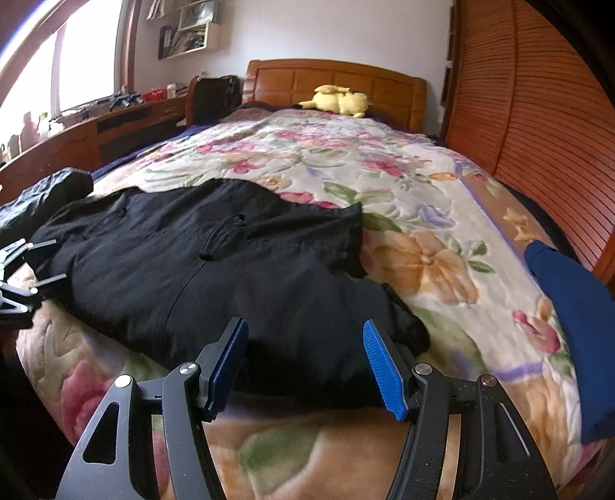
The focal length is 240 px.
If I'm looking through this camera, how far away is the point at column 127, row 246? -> approximately 19.5 cm
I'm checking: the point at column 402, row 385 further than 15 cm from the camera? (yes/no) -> no
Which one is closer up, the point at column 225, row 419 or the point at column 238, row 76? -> the point at column 225, row 419
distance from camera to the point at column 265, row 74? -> approximately 154.5 cm
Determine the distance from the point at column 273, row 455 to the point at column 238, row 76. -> approximately 235.3 cm
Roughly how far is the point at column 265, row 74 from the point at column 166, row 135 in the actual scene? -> approximately 95.7 cm
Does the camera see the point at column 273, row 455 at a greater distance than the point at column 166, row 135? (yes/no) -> no
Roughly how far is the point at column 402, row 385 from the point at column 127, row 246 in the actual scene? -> approximately 25.3 cm
